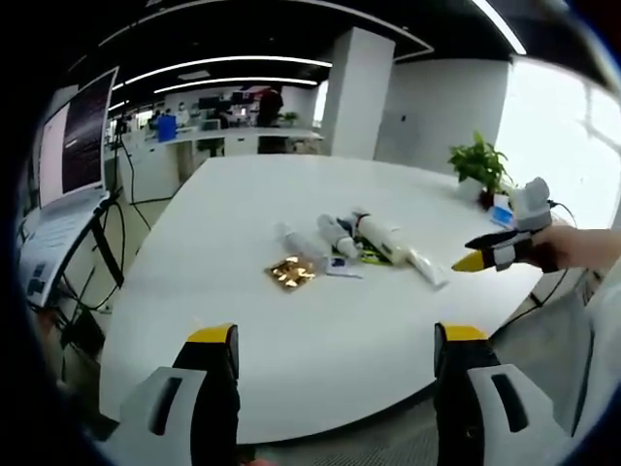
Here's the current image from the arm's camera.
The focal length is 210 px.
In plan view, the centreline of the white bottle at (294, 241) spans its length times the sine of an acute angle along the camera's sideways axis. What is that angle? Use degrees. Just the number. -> 44
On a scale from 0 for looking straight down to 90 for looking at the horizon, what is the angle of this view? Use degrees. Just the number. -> 58
